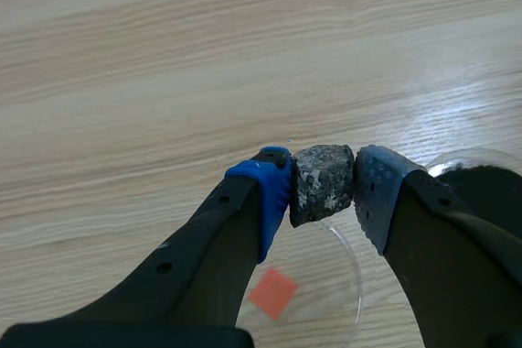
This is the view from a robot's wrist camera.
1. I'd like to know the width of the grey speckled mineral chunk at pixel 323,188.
Looks like 2.5 centimeters.
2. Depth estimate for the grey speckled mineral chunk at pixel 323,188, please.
14.1 centimeters.
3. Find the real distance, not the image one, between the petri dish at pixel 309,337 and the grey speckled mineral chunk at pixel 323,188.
Roughly 8.9 centimeters.
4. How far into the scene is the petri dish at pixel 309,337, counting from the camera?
18.2 centimeters.
